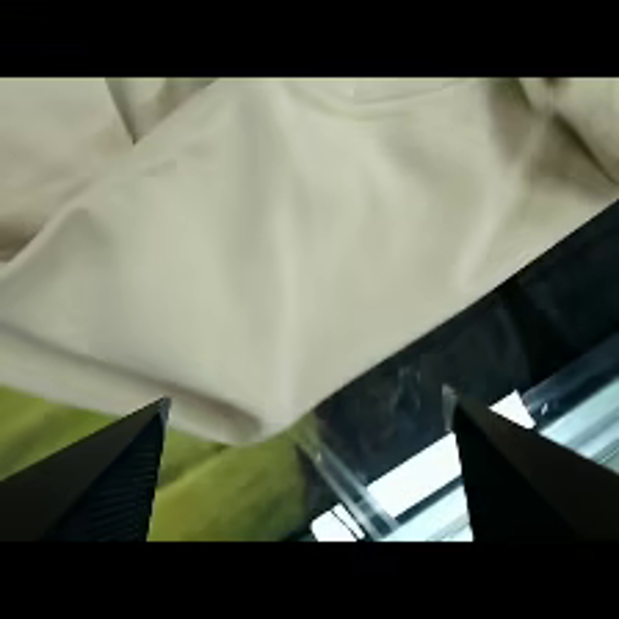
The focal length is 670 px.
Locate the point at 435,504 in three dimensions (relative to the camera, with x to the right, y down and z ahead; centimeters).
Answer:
(7.2, 9.1, 32.7)

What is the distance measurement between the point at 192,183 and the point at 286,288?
0.189ft

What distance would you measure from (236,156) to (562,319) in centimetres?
18.6

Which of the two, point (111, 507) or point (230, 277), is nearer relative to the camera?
point (111, 507)

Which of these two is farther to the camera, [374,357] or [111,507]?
[374,357]

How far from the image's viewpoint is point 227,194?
0.863ft

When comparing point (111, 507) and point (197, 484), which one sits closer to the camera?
point (111, 507)

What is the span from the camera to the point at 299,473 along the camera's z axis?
0.307 m

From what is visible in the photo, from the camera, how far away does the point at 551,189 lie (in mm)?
322

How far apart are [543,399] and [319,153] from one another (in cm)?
17.0

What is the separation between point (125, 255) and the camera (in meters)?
0.248

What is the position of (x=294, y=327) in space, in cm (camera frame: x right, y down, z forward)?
(0.2, 0.3, 28.2)

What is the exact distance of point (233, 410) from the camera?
274mm

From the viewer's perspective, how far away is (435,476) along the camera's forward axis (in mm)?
325

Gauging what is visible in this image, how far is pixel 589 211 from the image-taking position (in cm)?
32.8

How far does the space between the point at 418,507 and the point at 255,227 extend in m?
0.160

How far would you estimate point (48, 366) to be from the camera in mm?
257

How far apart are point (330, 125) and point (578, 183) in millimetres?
133

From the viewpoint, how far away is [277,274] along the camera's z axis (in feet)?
0.902

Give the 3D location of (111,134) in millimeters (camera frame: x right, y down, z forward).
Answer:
(-71, -74, 264)
